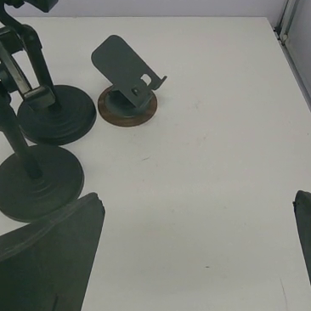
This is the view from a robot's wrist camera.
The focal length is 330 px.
1. Where's the ball-head stand at pixel (37, 181) relative to the claw, left or right?
A. right
B. left
B. left
2. Sideways distance, fingertips to the small folding stand at pixel (128, 79)?
A. 102 mm to the right
B. 102 mm to the left
B. 102 mm to the left
3. How far would my fingertips travel in a straight line to get to the tall clamp stand at pixel (56, 117)?
A. 190 mm
B. 401 mm
C. 90 mm
D. 848 mm
B. 401 mm
4. How far must I push the gripper forward so the fingertips line up with the small folding stand at pixel (128, 79)?
A. 147 mm
B. 1296 mm
C. 627 mm
D. 303 mm
D. 303 mm
5. What depth would a depth sensor at the camera report for the ball-head stand at pixel (37, 181)?
A. 257 mm
B. 416 mm
B. 416 mm
